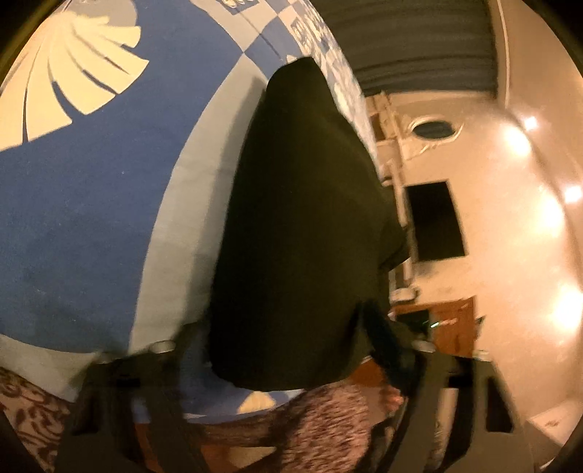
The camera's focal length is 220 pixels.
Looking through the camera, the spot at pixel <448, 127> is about two thousand one hundred ninety-six millimetres away.
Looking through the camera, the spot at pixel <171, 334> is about eighty millimetres away.
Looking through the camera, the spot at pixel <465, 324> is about one thousand one hundred ninety-eight millimetres away.
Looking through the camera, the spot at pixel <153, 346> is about seventy millimetres away.
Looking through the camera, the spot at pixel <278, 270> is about one hundred two millimetres away.
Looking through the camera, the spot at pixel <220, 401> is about one hundred eleven millimetres away.
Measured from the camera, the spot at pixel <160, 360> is sixty-three millimetres away.
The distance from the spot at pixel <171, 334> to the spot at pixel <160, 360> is eighteen millimetres.
